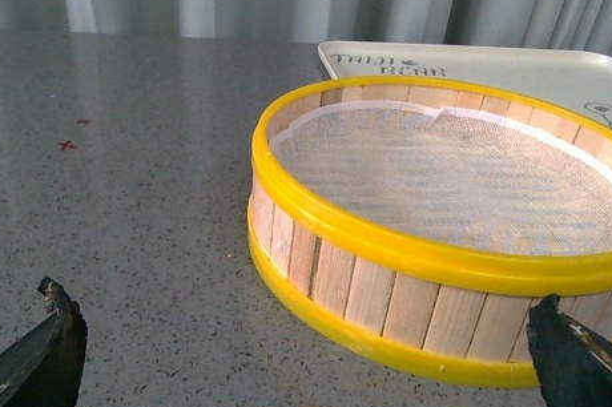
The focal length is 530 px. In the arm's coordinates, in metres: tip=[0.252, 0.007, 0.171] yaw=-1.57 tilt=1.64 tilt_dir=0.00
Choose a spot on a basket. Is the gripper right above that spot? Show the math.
Basket: pixel (455, 218)
Going straight down, the gripper lands: below the picture
Gap right in the picture ~ 0.106 m
Gap up in the picture ~ 0.183 m
Picture right, in the arm's axes = (cos(yaw), sin(yaw)) = (cos(-1.57), sin(-1.57)) = (0.001, -1.000)
Picture up, in the arm's axes = (-sin(yaw), cos(yaw)) = (1.000, 0.001)
Move = gap right * picture right + gap up * picture up = 0.106 * (0.001, -1.000) + 0.183 * (1.000, 0.001) = (0.183, -0.106) m
Target = tip + move = (0.252, 0.007) + (0.183, -0.106) = (0.435, -0.099) m
Length of the move = sqrt(0.183**2 + (-0.106)**2) = 0.211 m
Lined up (within 0.02 m)? 0.211 >= 0.02, so no
